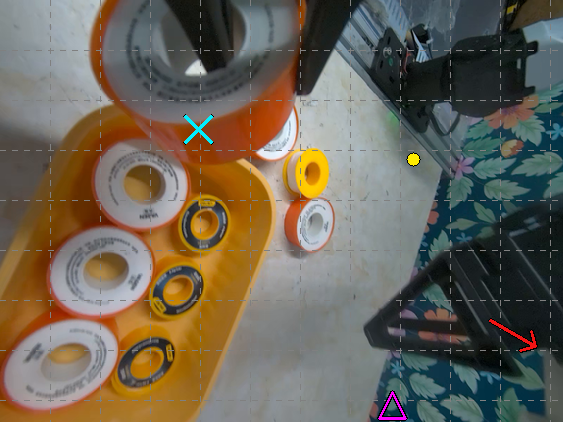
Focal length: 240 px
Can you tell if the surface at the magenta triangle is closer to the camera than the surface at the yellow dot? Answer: nope
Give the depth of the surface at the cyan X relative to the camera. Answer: About 72 mm from the camera.
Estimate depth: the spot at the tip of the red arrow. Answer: 125 mm.
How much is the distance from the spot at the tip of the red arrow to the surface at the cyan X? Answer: The distance is about 186 mm.
